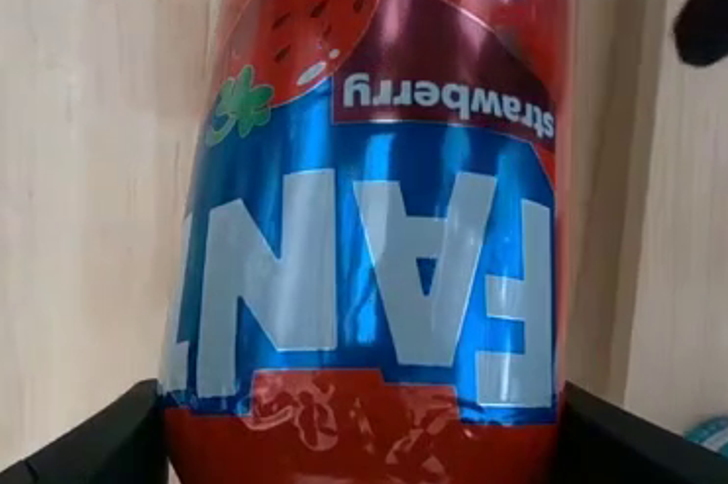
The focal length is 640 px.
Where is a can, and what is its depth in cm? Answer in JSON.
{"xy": [360, 383], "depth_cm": 8.1}
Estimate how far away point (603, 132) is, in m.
0.26
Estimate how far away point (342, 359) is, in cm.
8.2
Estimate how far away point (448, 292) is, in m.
0.08
